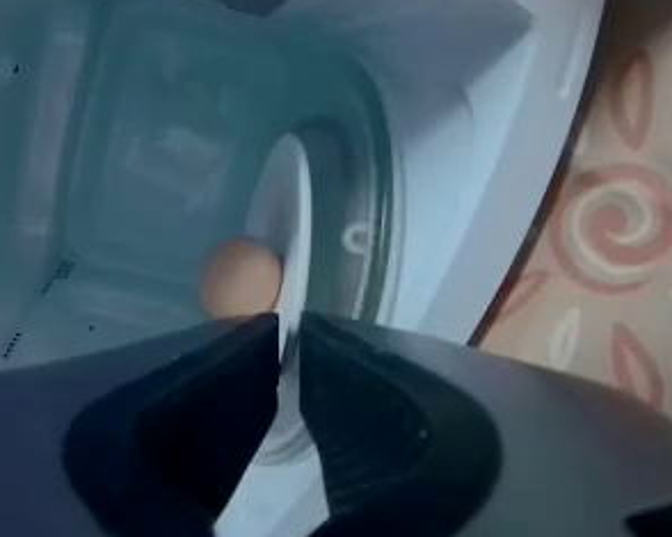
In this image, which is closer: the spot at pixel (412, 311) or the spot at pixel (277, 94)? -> the spot at pixel (412, 311)
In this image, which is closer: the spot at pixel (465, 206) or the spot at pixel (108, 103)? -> the spot at pixel (465, 206)
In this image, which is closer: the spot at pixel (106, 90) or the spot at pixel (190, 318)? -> the spot at pixel (106, 90)
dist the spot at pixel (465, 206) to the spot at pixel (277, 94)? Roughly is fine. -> 22cm
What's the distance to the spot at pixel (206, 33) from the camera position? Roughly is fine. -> 22cm
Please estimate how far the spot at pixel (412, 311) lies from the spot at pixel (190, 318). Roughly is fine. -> 28cm
